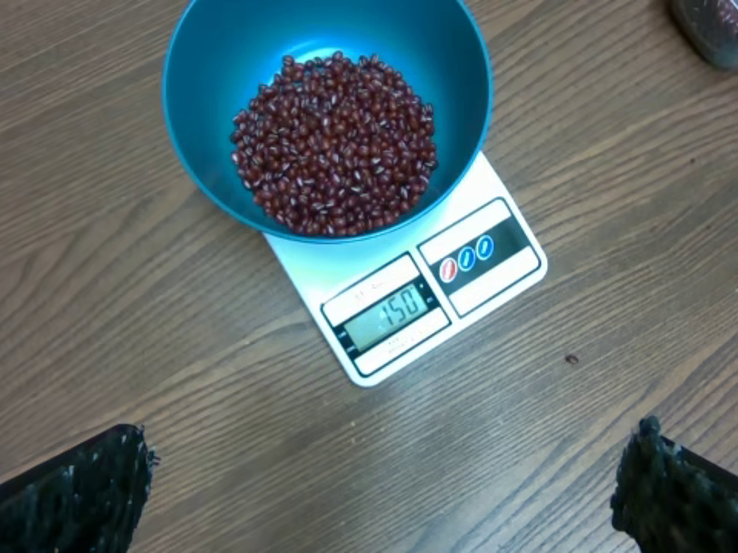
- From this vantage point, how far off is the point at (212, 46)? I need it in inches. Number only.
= 11.1
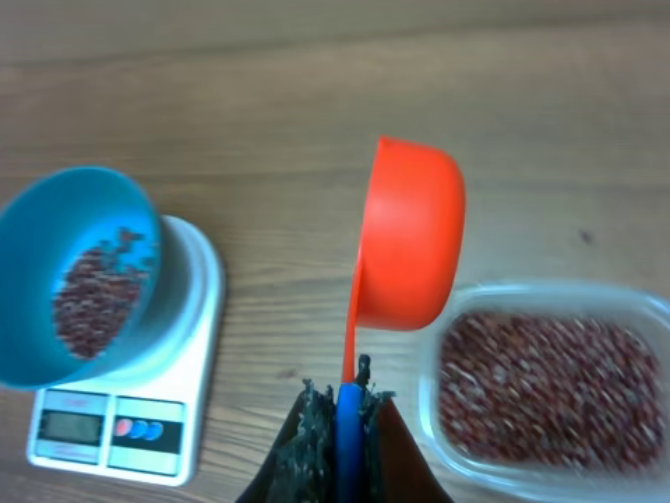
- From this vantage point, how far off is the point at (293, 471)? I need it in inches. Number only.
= 2.4
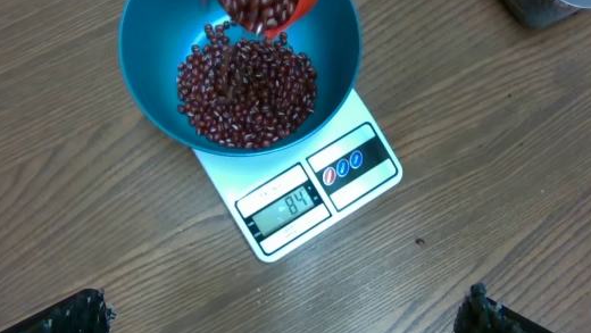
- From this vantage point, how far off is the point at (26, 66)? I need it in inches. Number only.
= 13.6
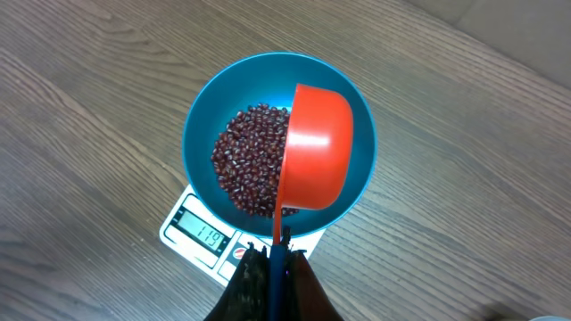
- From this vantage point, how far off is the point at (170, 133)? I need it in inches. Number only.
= 14.1
